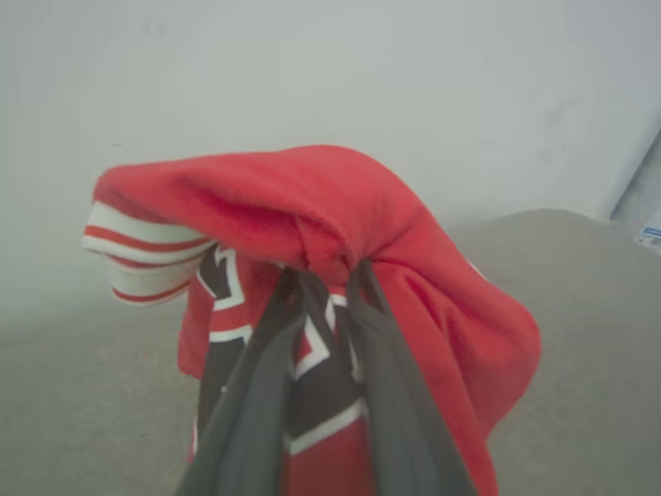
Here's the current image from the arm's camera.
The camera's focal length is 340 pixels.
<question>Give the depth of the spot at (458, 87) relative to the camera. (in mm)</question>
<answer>around 487 mm</answer>
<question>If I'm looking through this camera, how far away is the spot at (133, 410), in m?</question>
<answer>around 0.281 m</answer>
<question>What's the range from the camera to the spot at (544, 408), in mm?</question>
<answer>around 283 mm</answer>
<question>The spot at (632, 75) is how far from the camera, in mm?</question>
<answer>around 595 mm</answer>
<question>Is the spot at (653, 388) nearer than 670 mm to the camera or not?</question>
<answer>yep</answer>
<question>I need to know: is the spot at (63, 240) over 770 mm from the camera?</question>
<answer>nope</answer>
